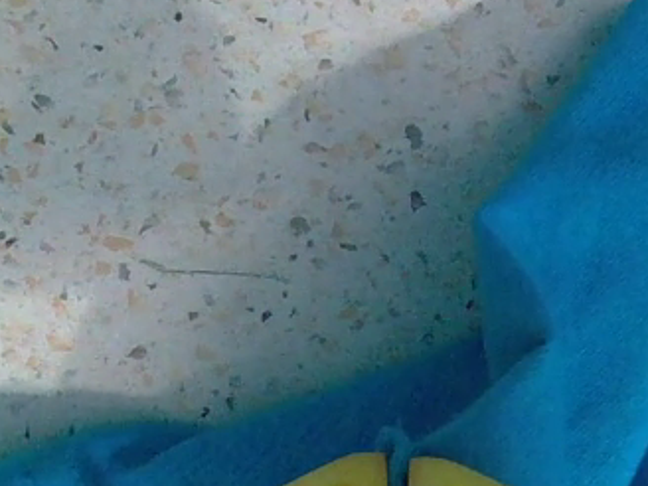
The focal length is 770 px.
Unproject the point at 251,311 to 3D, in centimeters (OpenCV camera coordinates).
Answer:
(-1.3, 1.3, 14.6)

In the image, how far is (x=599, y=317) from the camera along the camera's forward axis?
0.409 ft

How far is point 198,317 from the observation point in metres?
0.147

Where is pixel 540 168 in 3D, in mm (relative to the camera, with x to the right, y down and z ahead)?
(37, -13, 129)

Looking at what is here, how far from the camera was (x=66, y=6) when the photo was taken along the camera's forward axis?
5.53 inches

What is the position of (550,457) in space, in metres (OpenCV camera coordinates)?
(0.036, 0.034, 0.120)

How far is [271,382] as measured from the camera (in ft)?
0.487

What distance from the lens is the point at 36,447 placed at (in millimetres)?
153

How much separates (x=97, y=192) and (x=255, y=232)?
30 mm

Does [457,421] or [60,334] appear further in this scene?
[60,334]

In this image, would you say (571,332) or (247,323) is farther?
(247,323)

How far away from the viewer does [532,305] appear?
12.5cm

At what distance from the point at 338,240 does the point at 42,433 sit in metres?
0.068

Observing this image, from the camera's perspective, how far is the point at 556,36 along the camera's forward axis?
136mm

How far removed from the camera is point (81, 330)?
149mm

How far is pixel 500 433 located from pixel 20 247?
0.093 m

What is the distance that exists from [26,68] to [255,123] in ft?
0.140

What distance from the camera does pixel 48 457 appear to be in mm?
148

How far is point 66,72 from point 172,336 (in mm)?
52

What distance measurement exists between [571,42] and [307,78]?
0.049m

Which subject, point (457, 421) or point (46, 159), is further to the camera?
point (46, 159)
